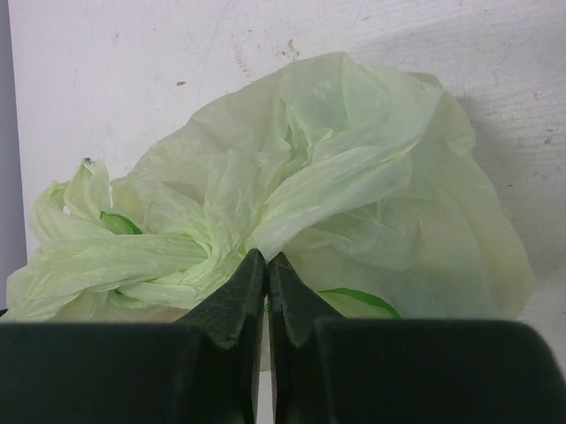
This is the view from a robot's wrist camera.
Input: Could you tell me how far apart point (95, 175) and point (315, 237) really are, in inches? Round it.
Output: Measured in 3D, the distance from point (95, 175) to point (315, 237) is 4 in.
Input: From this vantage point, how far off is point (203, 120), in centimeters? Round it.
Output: Measured from the camera, point (203, 120) is 18 cm away.
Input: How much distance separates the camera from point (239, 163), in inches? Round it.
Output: The distance between the lens and point (239, 163) is 6 in.
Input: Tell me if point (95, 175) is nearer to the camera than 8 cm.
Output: No.
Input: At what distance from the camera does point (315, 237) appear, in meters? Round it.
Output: The distance between the lens and point (315, 237) is 0.15 m.
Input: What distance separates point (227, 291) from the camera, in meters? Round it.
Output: Point (227, 291) lies at roughly 0.10 m from the camera.
